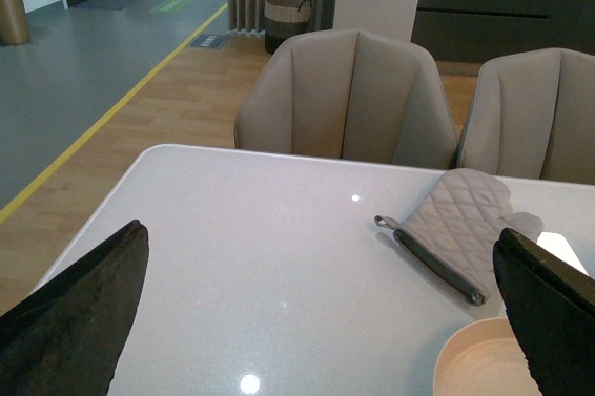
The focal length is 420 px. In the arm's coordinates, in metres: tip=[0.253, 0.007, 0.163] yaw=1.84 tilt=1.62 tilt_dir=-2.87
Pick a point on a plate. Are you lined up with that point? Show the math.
Plate: pixel (480, 361)
Where the gripper would land if lowered straight down: below the picture
Error right in the picture: about 0.207 m
Error up in the picture: about 0.199 m
Picture right, in the arm's axes = (cos(yaw), sin(yaw)) = (cos(1.84), sin(1.84)) = (-0.266, 0.964)
Picture up, in the arm's axes = (-sin(yaw), cos(yaw)) = (-0.964, -0.266)
Move = error right * picture right + error up * picture up = 0.207 * (-0.266, 0.964) + 0.199 * (-0.964, -0.266) = (-0.247, 0.147) m
Goal = tip + move = (0.253, 0.007) + (-0.247, 0.147) = (0.006, 0.154) m
Length of the move = sqrt((-0.247)^2 + 0.147^2) = 0.287 m
Lined up (within 0.02 m)? 0.287 >= 0.02, so no
